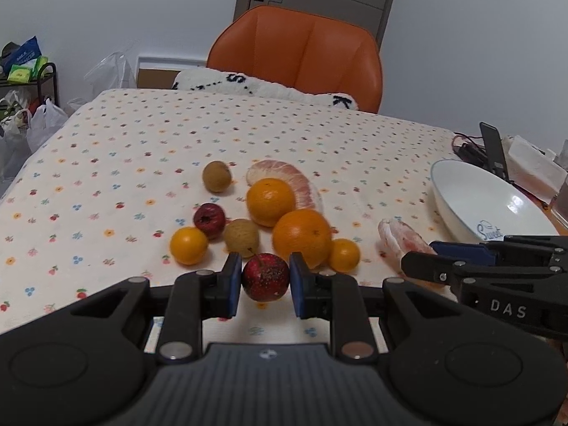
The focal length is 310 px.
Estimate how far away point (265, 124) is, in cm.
41.8
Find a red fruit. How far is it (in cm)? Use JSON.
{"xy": [266, 271], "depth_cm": 13.8}
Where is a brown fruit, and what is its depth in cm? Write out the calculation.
Pixel: (216, 175)
Edge pixels: (211, 162), (221, 192)
Size in pixels = √((221 - 211)² + (192 - 162)²) = 32 px
Physical size ≈ 2.7 cm
Distance = focal length · physical size / size in pixels = 310 · 2.7 / 32 = 26.2 cm
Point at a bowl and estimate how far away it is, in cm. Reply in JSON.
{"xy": [479, 207], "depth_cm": 32.6}
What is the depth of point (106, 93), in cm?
42.2
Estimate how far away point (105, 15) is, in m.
1.30
